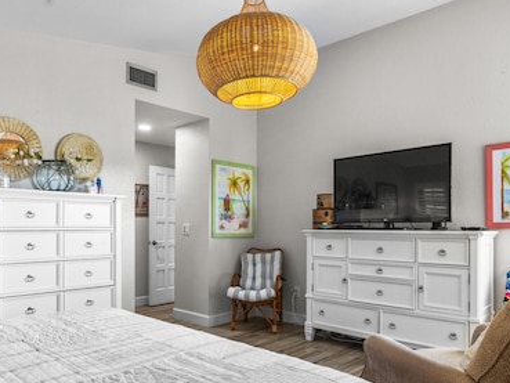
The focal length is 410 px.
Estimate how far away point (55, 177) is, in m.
3.037
